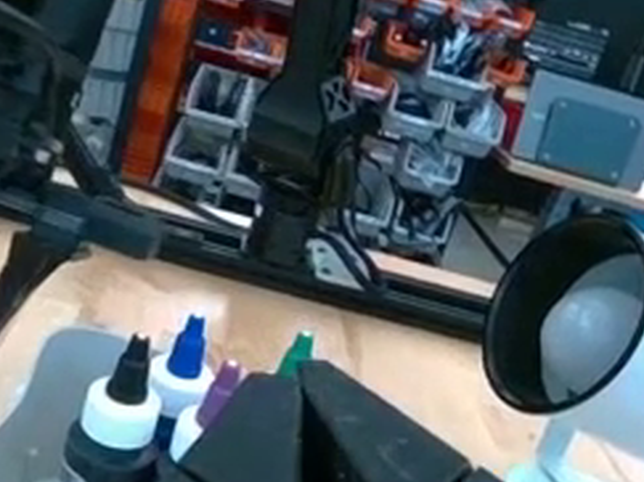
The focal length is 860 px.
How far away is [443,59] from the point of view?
2.257m

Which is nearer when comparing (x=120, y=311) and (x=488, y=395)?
(x=120, y=311)

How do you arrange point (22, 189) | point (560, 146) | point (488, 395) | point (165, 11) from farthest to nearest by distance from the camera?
point (165, 11)
point (560, 146)
point (488, 395)
point (22, 189)

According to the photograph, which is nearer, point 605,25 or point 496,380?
point 496,380

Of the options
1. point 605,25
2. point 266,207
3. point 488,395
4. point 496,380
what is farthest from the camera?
point 605,25

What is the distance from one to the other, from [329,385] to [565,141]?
2.326m

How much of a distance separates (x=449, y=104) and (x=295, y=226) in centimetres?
162.4

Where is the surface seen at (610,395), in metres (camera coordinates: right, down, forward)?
(0.131, 0.071, 0.414)

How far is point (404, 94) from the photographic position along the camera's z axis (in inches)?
89.47

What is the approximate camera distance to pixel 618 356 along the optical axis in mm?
445

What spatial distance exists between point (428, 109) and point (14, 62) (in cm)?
196.7

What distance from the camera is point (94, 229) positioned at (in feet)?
1.283

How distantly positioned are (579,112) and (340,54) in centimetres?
177.9

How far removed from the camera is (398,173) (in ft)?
7.667

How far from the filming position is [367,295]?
740 millimetres

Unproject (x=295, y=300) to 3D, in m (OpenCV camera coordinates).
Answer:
(-0.025, 0.050, 0.721)

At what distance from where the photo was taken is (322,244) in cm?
76.4

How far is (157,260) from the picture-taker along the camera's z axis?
0.711 m

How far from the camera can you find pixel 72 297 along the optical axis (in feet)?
1.953

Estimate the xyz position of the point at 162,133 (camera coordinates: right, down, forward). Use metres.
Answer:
(-0.473, -0.316, 2.494)

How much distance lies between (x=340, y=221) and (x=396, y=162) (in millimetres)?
1595

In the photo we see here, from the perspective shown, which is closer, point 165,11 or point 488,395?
point 488,395

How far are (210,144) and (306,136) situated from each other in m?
1.751
